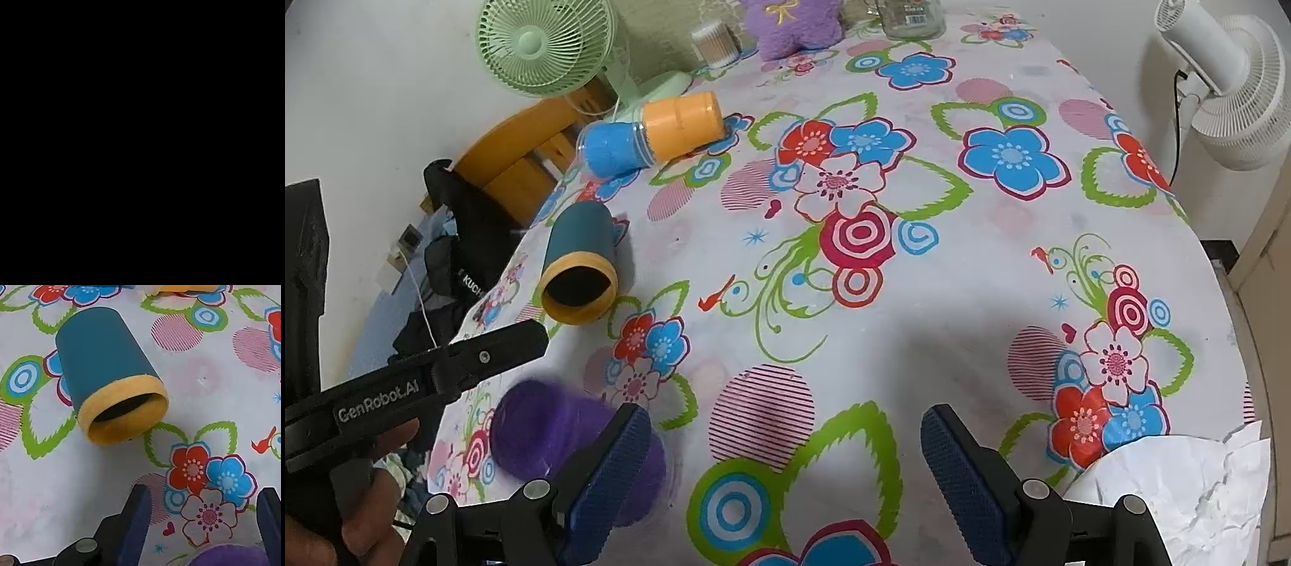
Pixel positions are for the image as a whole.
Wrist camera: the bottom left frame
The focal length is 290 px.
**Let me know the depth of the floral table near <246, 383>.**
about 0.247 m

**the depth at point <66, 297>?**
about 0.318 m

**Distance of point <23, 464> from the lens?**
about 0.219 m

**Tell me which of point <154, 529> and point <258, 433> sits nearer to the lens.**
point <154, 529>

